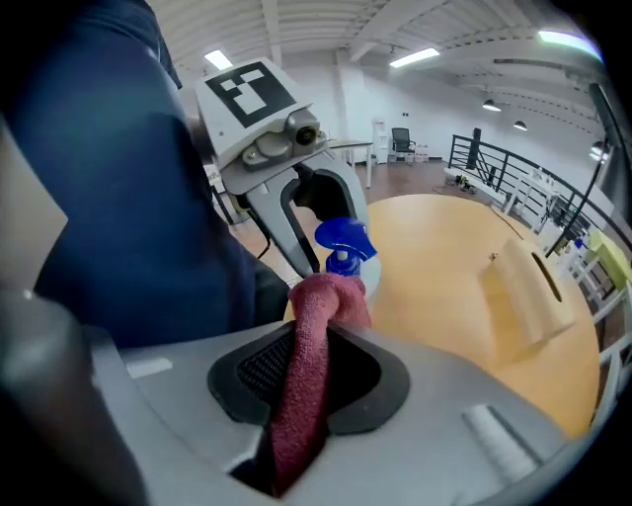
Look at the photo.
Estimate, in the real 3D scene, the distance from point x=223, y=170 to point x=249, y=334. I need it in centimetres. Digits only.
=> 11.6
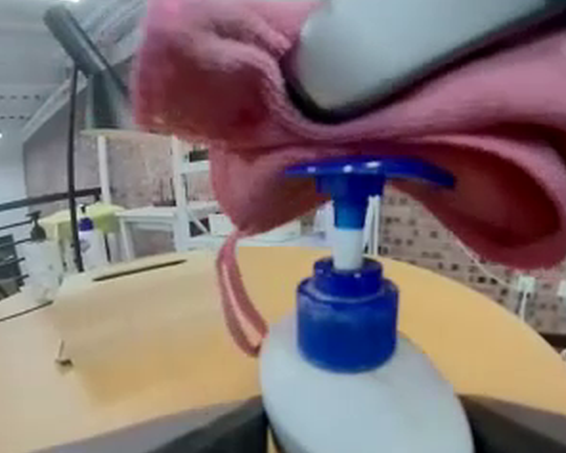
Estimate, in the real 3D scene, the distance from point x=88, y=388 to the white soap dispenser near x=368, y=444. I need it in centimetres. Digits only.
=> 32.5
